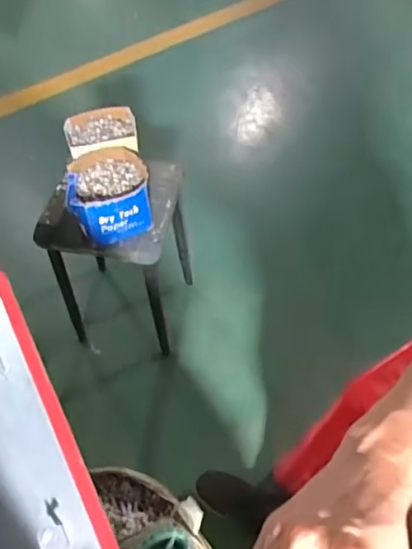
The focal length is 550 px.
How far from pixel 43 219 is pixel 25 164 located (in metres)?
1.142

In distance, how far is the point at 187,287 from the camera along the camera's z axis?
1.476 meters

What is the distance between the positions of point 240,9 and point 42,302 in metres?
1.621

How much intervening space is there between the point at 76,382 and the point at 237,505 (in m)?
0.517

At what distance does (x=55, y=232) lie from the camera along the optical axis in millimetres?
1125

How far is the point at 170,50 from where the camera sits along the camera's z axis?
87.63 inches

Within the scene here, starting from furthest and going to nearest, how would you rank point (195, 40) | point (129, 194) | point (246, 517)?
1. point (195, 40)
2. point (246, 517)
3. point (129, 194)

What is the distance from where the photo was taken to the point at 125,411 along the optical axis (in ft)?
4.608

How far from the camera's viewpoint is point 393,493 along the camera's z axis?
28.0 cm

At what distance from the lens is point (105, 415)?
1.395 m

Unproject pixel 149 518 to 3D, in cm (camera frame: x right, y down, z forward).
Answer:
(-8.3, 35.8, 78.2)

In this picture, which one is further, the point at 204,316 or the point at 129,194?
the point at 204,316

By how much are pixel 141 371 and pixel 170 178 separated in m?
0.514

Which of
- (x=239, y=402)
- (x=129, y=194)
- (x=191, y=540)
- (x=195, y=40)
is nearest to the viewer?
(x=191, y=540)

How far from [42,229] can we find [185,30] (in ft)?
4.995

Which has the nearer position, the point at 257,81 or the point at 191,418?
the point at 191,418

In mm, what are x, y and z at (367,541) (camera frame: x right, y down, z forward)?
(76, 126, 253)

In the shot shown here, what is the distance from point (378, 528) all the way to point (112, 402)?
1205 millimetres

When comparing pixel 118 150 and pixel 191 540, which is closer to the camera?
pixel 191 540

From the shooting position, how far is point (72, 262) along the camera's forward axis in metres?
1.466

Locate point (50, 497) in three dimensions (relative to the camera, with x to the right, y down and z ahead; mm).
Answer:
(-141, 202, 481)

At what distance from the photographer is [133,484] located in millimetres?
816

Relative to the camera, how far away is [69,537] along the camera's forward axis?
0.455 metres
